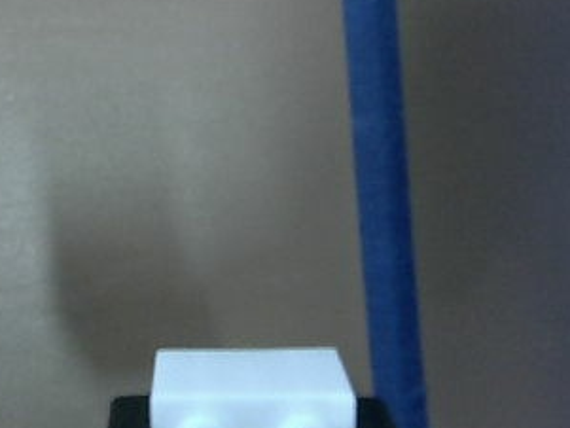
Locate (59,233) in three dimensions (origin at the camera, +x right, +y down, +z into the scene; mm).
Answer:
(-45, 4, 172)

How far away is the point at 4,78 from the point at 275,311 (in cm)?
7.0

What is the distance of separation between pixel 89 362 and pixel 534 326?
0.088 metres

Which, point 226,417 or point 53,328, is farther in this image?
point 53,328

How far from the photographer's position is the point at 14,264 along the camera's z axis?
0.172m

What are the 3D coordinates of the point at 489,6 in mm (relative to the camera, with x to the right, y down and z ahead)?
(38, -39, 167)

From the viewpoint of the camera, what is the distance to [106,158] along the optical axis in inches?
6.65

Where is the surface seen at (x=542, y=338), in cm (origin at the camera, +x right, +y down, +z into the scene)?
(5.0, 2.4, 18.2)

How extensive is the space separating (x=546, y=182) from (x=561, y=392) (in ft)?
0.140

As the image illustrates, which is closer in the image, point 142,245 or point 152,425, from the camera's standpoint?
point 152,425

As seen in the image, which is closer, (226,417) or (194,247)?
(226,417)

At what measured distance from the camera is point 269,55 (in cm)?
16.7

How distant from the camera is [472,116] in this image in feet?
0.564

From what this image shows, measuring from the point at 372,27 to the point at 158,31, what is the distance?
0.041 metres

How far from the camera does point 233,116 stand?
0.169m

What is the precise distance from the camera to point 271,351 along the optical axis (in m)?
0.167

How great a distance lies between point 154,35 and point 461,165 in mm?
64

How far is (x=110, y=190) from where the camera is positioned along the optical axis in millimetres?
170

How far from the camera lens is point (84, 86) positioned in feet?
0.543

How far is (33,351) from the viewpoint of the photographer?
0.177 metres
